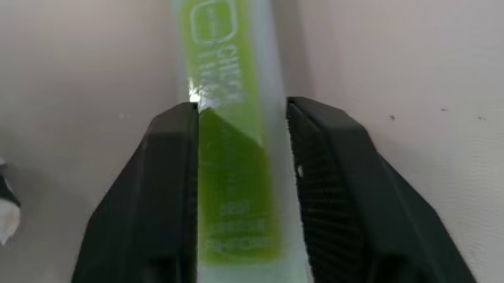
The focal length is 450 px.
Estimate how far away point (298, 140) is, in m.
0.089
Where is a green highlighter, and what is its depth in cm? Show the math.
Position in the image: (252, 256)
Edges: (185, 80), (280, 71)
Apparent size = √((280 - 185)² + (80 - 71)²) = 95 px
True size ≈ 2.1 cm
Distance = focal length · true size / apparent size = 450 · 2.1 / 95 = 9.9 cm
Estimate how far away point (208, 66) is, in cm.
10.1
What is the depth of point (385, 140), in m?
0.116
